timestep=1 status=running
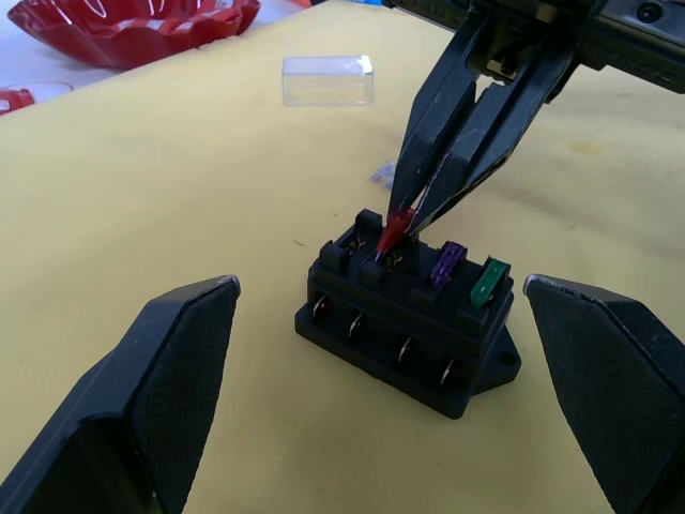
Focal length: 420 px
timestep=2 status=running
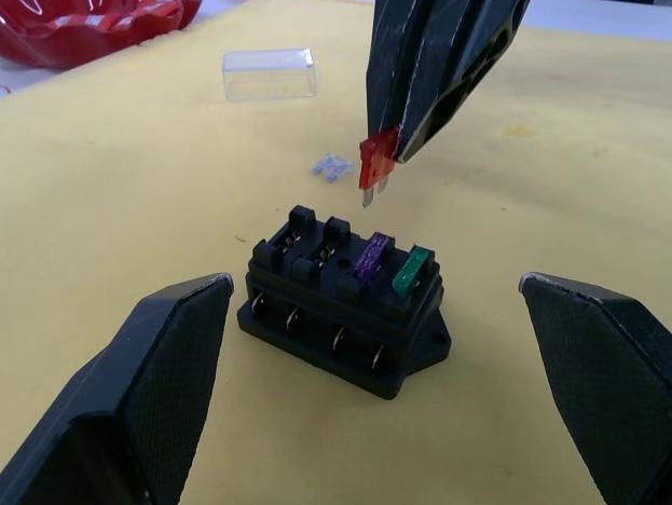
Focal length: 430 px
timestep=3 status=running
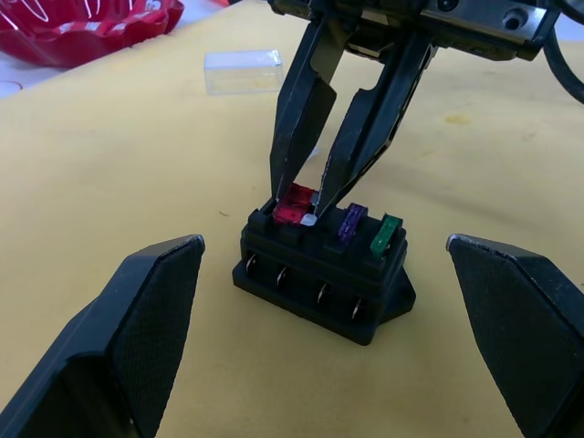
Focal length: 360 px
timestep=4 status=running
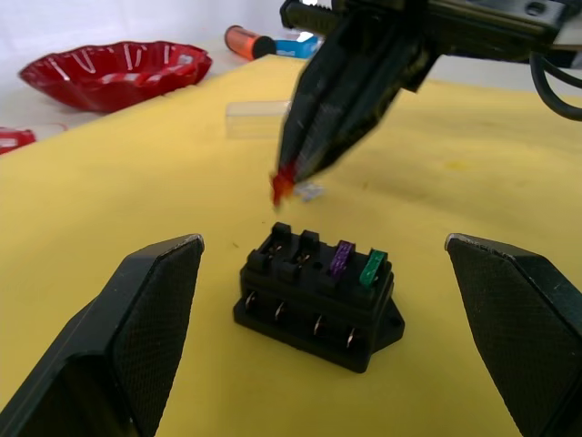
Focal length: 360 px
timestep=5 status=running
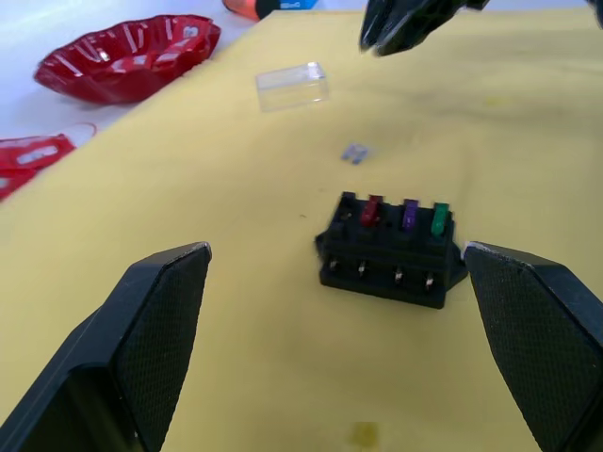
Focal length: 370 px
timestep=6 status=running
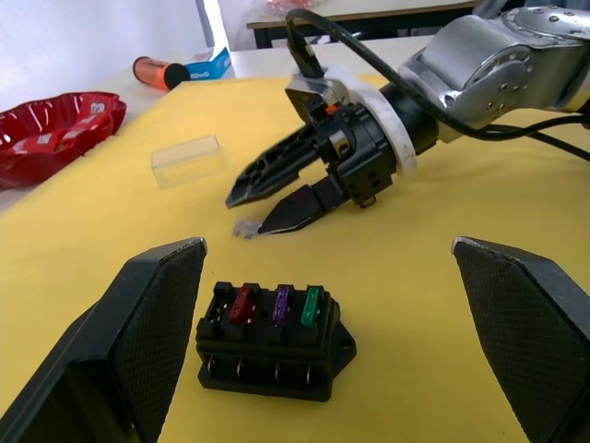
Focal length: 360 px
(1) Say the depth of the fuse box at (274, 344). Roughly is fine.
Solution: 160 mm
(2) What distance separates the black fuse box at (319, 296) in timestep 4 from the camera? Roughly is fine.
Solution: 148 mm
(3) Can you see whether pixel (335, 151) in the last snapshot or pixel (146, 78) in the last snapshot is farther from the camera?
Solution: Pixel (146, 78) in the last snapshot
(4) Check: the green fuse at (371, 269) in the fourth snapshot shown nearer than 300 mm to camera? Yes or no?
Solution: Yes
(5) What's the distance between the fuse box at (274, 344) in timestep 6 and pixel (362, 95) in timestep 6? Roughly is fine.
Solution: 162 mm
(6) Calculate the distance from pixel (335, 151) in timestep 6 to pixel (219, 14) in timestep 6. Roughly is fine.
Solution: 1142 mm
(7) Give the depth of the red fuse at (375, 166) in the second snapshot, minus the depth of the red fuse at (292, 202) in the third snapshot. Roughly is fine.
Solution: -41 mm
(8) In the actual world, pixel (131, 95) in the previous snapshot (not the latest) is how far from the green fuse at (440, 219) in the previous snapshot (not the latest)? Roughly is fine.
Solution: 391 mm
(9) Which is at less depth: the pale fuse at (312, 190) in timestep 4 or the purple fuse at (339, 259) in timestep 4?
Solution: The purple fuse
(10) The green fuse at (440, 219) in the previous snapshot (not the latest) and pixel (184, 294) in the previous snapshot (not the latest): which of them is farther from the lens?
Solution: The green fuse at (440, 219) in the previous snapshot (not the latest)
